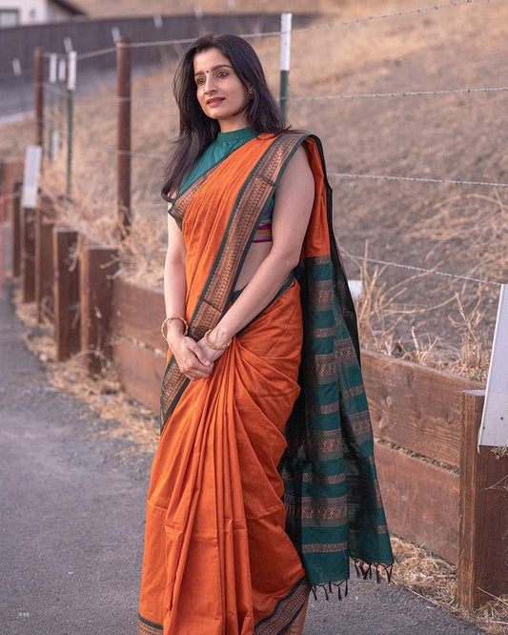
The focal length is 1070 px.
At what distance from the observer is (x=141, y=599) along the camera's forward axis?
326 centimetres

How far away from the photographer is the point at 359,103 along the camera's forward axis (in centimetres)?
1322

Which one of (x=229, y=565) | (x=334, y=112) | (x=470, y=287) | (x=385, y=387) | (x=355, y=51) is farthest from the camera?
(x=355, y=51)

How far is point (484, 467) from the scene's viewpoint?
3.70 m

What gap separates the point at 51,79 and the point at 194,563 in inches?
434

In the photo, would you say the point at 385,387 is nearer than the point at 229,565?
No

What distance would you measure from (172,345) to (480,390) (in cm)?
120

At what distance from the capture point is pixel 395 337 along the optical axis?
221 inches

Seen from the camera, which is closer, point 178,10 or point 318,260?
point 318,260

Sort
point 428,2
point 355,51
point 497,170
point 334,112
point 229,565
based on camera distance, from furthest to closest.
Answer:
point 428,2 > point 355,51 > point 334,112 > point 497,170 > point 229,565

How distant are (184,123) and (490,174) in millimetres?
5533

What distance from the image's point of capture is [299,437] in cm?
340

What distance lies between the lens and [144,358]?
654cm

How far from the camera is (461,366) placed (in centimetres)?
438

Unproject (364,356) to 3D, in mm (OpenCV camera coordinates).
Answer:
(472, 165, 4566)

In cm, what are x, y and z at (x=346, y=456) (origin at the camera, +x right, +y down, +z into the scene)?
(30, 45, 343)

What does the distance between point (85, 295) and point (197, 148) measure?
373 cm

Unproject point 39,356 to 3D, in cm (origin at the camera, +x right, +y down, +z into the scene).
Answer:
(-162, 29, 809)

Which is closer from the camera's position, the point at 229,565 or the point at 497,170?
the point at 229,565

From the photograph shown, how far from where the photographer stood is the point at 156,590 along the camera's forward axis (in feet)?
10.5

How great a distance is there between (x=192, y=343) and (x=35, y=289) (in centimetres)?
673

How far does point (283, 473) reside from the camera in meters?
3.43

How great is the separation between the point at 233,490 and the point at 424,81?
11.1m
